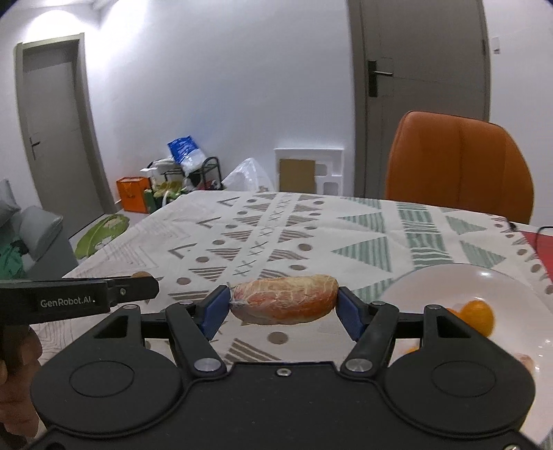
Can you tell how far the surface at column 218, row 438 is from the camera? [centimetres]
3.4 centimetres

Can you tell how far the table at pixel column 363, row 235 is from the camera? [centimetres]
34.8 centimetres

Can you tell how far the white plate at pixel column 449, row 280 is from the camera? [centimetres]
21.3 centimetres

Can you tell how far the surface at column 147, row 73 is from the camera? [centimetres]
168.8 centimetres

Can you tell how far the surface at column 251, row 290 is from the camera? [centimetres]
12.6 centimetres

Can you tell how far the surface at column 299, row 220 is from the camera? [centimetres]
40.0 centimetres

